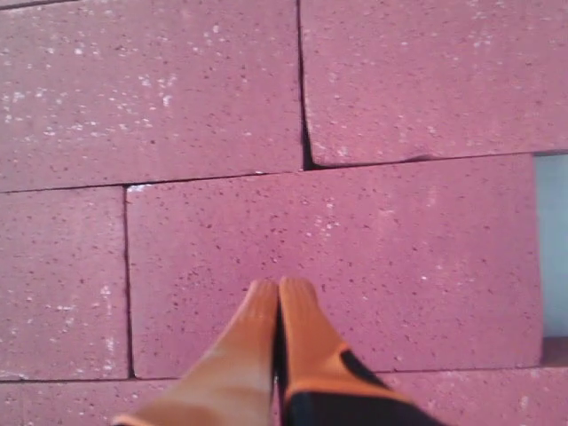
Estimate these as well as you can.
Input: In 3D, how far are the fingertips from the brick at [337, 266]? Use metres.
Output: 0.139 m
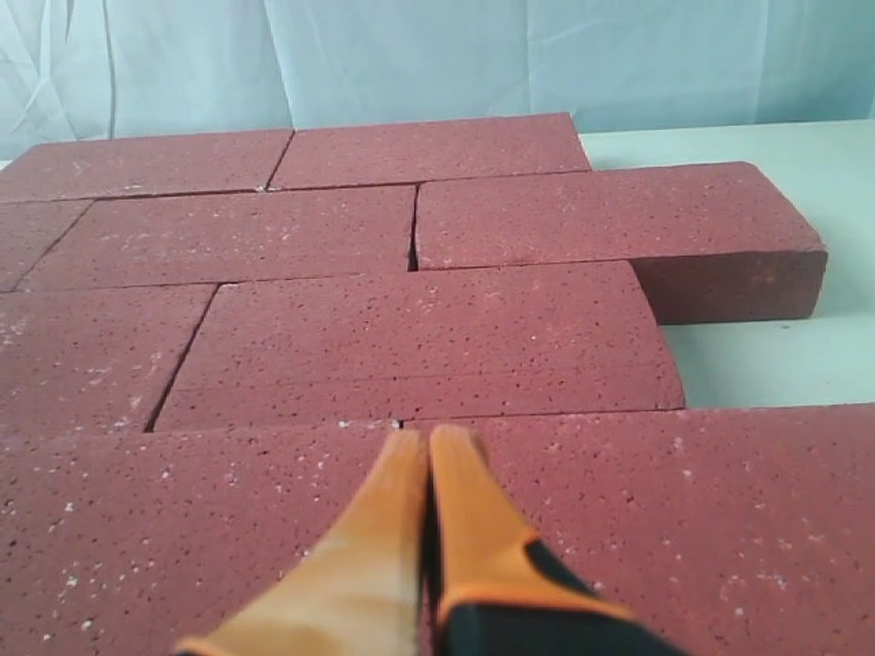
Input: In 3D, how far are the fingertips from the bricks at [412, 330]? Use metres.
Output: 0.227 m
